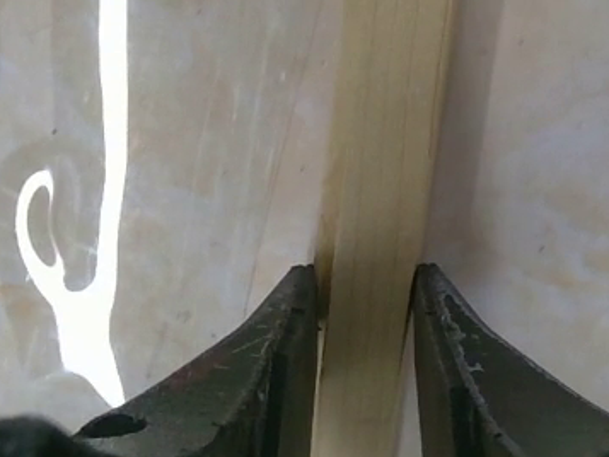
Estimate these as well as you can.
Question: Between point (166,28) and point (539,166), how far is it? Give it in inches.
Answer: The distance separating point (539,166) and point (166,28) is roughly 3.1 inches.

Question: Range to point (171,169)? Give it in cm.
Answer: From the lens, point (171,169) is about 15.8 centimeters away.

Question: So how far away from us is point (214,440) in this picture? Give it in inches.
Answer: The camera sees point (214,440) at a depth of 2.8 inches.

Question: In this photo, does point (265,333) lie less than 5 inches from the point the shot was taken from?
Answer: Yes.

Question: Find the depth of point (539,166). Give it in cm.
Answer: In this image, the depth of point (539,166) is roughly 13.9 centimeters.

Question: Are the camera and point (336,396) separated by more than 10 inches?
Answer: No.

